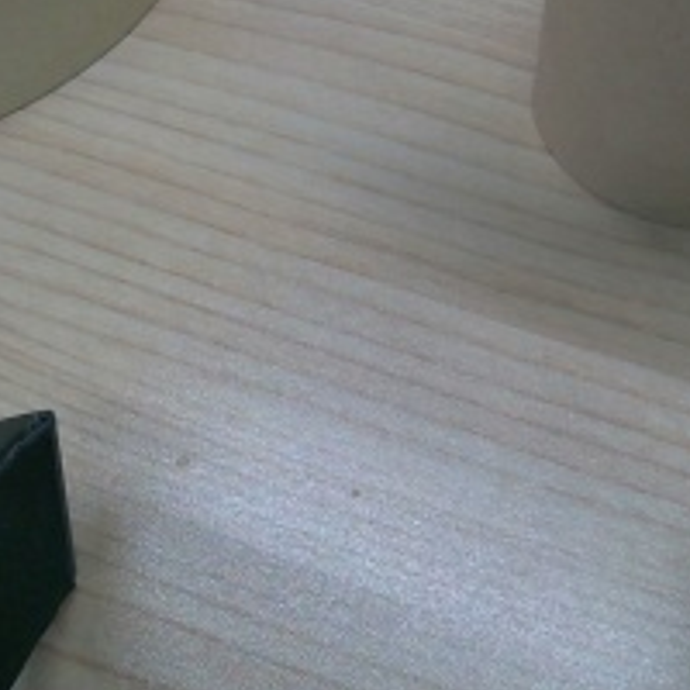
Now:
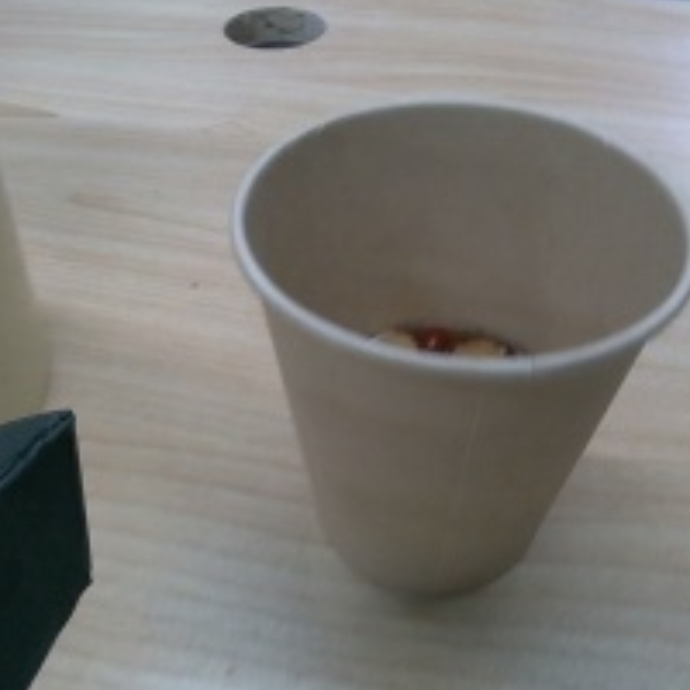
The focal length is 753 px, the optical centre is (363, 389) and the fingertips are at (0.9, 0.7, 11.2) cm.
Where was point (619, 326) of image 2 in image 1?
out of view
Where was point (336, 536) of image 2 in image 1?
[557, 146]
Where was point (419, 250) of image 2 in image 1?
out of view
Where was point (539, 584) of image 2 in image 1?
out of view
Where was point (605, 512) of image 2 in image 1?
out of view
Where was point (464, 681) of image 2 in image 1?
out of view
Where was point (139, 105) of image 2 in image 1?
out of view
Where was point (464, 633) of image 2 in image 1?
out of view
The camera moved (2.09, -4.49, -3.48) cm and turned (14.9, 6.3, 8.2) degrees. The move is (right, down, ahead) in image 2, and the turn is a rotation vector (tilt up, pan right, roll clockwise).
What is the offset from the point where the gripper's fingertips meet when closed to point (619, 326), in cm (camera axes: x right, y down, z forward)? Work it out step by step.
Same point in image 1: out of view, so can't triangulate
Depth by eye ~ 14.5 cm
Right of the camera = (x - centre x) * depth / focal length = (619 - 363) * 14.5 / 753 = 4.9 cm
Down from the camera = (y - centre y) * depth / focal length = (326 - 389) * 14.5 / 753 = -1.2 cm
Offset = (right, down, depth) - fingertips = (4.9, -1.2, 14.5) - (0.9, 0.7, 11.2) = (4.0, -1.9, 3.3) cm
Would closing now pinch that exact spot? no
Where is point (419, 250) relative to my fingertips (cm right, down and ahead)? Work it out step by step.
Same point in image 1: out of view, so can't triangulate
Depth by eye ~ 16.9 cm
Right of the camera = (x - centre x) * depth / focal length = (419 - 363) * 16.9 / 753 = 1.3 cm
Down from the camera = (y - centre y) * depth / focal length = (250 - 389) * 16.9 / 753 = -3.1 cm
Offset = (right, down, depth) - fingertips = (1.3, -3.1, 16.9) - (0.9, 0.7, 11.2) = (0.4, -3.8, 5.7) cm
Would closing now pinch that exact spot? no
